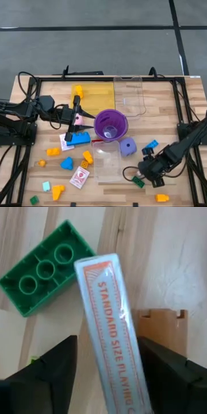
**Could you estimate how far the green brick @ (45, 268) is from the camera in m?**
About 0.13 m.

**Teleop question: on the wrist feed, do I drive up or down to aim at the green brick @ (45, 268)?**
Up.

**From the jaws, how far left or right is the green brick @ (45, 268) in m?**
Left: 0.04 m.

